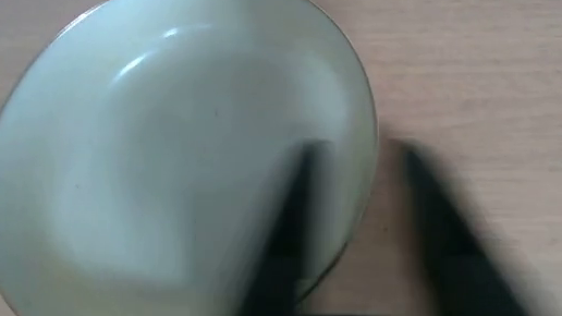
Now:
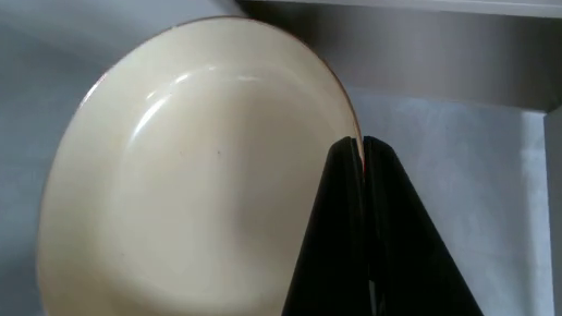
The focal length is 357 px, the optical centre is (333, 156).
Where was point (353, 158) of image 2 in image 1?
on the gripper
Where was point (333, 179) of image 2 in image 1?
on the gripper
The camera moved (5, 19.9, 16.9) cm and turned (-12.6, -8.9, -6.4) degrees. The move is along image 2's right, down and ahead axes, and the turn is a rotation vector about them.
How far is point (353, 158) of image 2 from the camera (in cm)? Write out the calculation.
Match in image 1: it moves with the camera, so can't triangulate
Depth ≈ 10.8 cm
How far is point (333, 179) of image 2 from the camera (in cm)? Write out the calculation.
Match in image 1: it moves with the camera, so can't triangulate
Depth ≈ 10.2 cm
